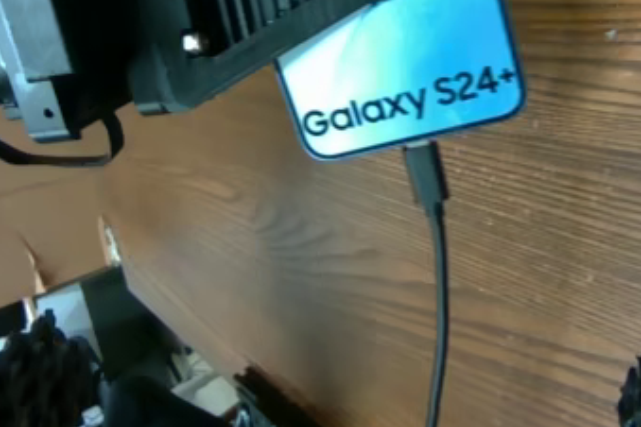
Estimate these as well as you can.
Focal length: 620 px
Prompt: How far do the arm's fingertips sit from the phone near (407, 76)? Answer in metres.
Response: 0.109

